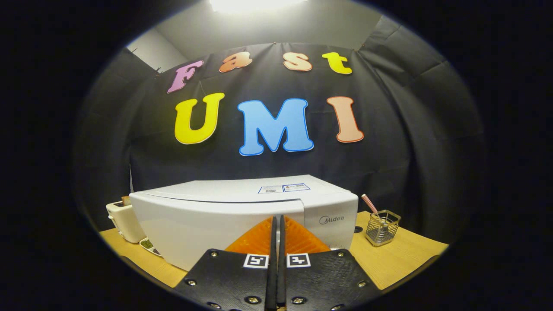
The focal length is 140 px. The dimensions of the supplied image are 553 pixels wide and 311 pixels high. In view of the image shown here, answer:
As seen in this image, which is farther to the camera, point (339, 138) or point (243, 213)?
point (339, 138)

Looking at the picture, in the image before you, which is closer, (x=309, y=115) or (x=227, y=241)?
(x=227, y=241)

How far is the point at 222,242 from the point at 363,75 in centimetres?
109.4

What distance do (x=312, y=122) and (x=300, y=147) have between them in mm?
152

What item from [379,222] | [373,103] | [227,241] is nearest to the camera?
[227,241]

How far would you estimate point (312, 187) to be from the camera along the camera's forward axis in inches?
8.81

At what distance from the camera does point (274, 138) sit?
0.622 metres

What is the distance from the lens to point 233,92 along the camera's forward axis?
2.104 feet

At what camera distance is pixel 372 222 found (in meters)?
0.318

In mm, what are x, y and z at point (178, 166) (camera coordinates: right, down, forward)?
(-545, 33, 612)

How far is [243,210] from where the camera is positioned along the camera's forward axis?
0.147 meters

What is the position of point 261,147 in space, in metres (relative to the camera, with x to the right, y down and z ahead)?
(-0.086, -0.069, 0.621)

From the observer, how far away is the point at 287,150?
0.621 m

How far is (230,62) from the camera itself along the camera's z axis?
67.0 cm

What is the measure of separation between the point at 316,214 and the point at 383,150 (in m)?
0.659

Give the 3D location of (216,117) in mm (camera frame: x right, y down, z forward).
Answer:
(-323, -253, 628)

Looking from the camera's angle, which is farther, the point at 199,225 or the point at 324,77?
the point at 324,77

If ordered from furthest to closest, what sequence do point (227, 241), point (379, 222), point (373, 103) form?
1. point (373, 103)
2. point (379, 222)
3. point (227, 241)

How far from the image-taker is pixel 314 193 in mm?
189

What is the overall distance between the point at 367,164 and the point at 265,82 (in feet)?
2.339

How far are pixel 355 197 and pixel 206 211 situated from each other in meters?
0.182

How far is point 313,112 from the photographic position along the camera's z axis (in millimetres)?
637

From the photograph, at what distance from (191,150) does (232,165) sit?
0.250 metres
